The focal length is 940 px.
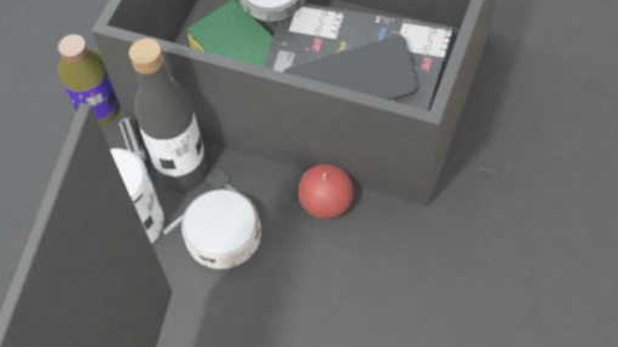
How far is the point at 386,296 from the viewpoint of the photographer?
1014 millimetres

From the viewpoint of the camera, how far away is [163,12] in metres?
1.14

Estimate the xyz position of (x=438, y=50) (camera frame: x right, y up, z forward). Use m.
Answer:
(0.144, 0.138, 1.076)

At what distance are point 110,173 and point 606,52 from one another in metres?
0.70

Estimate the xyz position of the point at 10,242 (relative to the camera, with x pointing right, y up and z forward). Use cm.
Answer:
(-65.0, -15.1, 201.5)

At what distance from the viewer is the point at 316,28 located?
1.12m

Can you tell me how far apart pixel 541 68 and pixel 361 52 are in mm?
228

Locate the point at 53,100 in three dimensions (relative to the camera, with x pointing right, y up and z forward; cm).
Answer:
(-60.4, 17.2, 219.8)

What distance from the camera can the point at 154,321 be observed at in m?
0.87

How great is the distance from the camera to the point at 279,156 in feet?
3.57

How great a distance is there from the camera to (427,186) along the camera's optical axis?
3.366 ft

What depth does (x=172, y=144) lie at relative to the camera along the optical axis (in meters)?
1.00

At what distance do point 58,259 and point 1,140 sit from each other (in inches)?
64.25

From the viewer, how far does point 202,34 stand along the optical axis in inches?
45.45

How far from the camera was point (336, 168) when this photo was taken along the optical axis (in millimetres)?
1039
